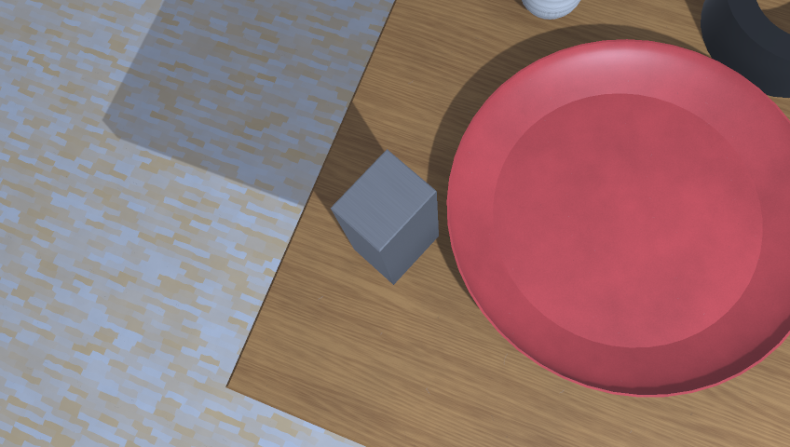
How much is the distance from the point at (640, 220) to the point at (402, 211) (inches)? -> about 7 inches
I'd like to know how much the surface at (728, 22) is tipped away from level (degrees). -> about 90°
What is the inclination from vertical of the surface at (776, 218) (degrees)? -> about 65°
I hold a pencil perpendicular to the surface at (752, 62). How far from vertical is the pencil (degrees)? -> about 90°
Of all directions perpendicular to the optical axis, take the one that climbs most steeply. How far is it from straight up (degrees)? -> about 75°
